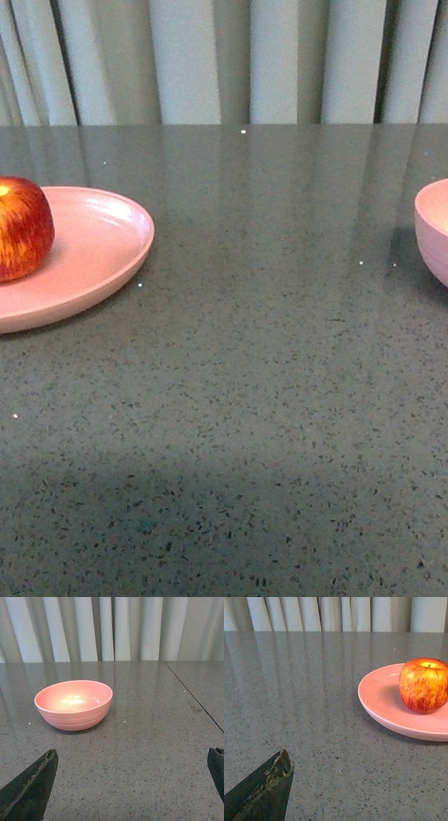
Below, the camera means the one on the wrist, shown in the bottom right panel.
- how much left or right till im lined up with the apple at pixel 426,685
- Right: 5.8 cm.
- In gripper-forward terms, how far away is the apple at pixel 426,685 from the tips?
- About 18.7 cm.
